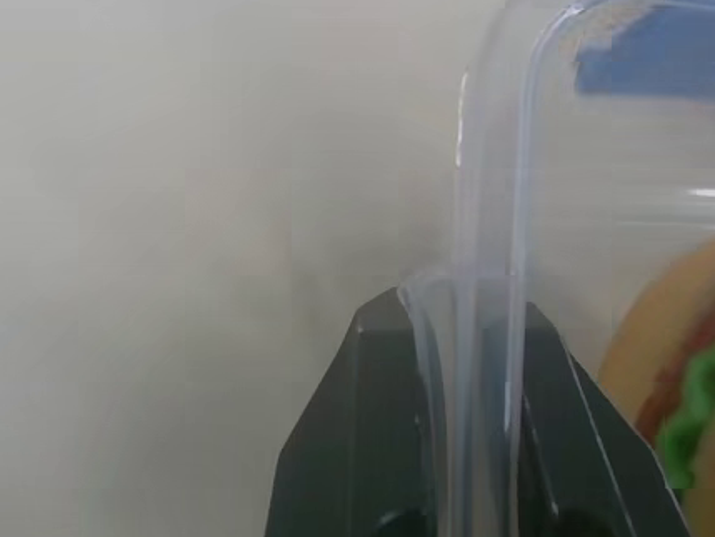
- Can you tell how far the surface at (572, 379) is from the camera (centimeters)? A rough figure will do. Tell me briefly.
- Relative to the camera, the surface at (572, 379) sits at a depth of 7cm.
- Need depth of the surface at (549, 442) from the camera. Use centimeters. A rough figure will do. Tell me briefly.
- The depth of the surface at (549, 442) is 7cm.
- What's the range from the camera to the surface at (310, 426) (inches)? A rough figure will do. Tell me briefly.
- The camera sees the surface at (310, 426) at a depth of 3in.
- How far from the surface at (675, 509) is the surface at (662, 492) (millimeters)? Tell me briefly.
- The Euclidean distance from the surface at (662, 492) to the surface at (675, 509) measures 2mm.
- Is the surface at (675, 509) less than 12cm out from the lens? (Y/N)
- Y
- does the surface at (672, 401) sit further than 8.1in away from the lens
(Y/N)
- N
